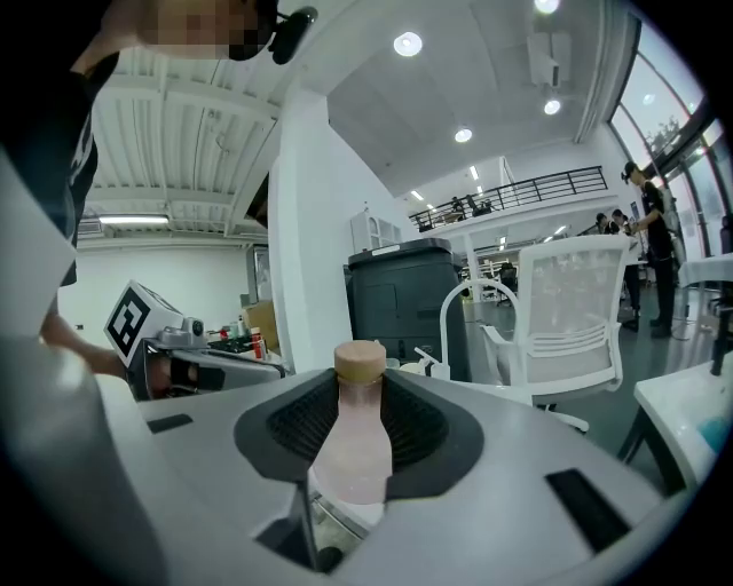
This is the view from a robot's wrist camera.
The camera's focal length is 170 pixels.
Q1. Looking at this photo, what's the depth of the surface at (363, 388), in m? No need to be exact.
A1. 0.1 metres

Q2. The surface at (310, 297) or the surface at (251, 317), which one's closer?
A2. the surface at (310, 297)

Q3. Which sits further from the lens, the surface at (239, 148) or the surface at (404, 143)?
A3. the surface at (404, 143)

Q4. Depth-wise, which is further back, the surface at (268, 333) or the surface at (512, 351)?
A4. the surface at (268, 333)

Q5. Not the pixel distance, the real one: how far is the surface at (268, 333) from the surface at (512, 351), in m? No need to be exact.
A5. 1.8 metres

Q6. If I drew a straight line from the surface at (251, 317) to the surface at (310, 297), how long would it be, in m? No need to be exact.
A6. 1.1 metres

